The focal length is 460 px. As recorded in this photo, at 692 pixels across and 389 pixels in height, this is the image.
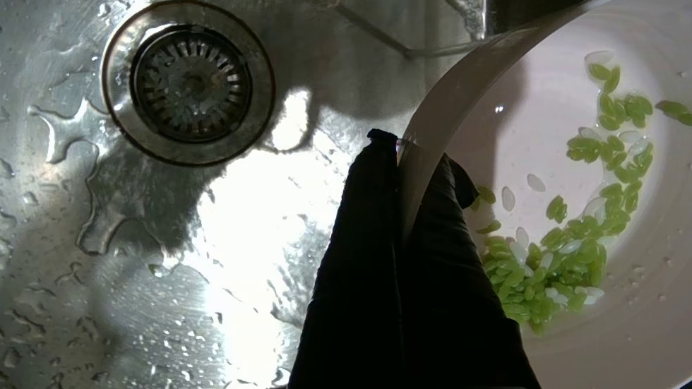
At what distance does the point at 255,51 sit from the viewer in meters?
0.324

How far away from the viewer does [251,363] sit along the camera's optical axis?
40.1cm

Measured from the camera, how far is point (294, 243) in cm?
37.5

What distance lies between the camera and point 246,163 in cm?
34.6

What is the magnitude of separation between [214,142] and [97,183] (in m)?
0.084

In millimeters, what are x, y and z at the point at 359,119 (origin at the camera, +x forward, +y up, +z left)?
(361, 59, -11)

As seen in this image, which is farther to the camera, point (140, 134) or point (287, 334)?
point (287, 334)

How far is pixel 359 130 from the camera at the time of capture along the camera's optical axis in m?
0.363

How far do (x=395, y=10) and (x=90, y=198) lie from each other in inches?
10.18

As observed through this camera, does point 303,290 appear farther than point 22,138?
Yes

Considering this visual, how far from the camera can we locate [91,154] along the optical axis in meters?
0.315

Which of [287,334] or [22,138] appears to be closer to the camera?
[22,138]

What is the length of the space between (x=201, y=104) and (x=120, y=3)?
7.9 centimetres

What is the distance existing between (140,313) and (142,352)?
0.118 feet

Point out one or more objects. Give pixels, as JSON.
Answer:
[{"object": "pink bowl", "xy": [646, 212]}]

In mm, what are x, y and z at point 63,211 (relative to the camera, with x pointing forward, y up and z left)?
(320, -12, 195)

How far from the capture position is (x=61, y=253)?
0.328 metres

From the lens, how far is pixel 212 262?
0.363 metres
